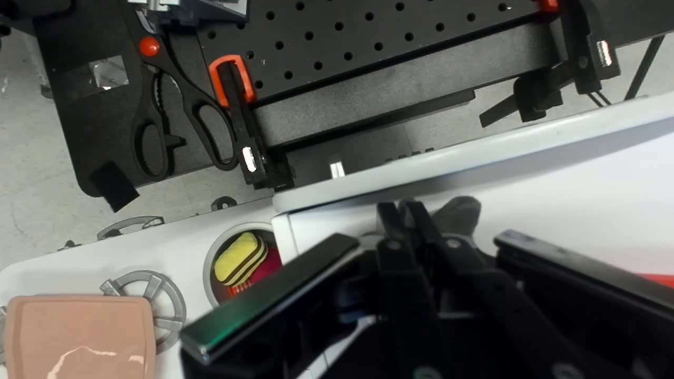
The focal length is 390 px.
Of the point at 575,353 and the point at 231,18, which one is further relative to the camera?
the point at 231,18

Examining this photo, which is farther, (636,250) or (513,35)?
(513,35)

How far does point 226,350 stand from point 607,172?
0.195 m

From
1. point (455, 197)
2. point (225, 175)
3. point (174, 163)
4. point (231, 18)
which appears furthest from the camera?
point (225, 175)

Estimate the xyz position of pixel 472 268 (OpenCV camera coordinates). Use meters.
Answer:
(0.038, 0.022, 0.109)

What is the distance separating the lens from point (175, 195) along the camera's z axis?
1042mm

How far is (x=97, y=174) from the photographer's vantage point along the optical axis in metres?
0.331

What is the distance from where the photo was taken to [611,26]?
0.309 metres

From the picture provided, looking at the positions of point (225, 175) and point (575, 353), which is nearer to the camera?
point (575, 353)

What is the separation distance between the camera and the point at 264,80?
31.3 cm

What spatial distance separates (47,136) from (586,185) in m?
1.260

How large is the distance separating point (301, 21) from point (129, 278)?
476 mm

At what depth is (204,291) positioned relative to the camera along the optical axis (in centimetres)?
58.4

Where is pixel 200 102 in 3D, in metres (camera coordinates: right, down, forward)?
(-0.113, -0.072, 0.321)

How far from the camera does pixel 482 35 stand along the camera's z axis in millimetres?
315

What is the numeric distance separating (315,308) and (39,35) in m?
0.377

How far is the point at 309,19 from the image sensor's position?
1.018 feet

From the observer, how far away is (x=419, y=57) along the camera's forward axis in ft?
1.051

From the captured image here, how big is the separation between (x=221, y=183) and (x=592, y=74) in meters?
0.910

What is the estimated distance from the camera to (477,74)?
1.028ft

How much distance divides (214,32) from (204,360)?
0.297m

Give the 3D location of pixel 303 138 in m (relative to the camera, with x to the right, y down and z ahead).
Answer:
(-0.028, -0.044, 0.328)

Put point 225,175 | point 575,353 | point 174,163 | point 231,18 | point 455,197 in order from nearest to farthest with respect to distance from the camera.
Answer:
point 575,353, point 455,197, point 231,18, point 174,163, point 225,175
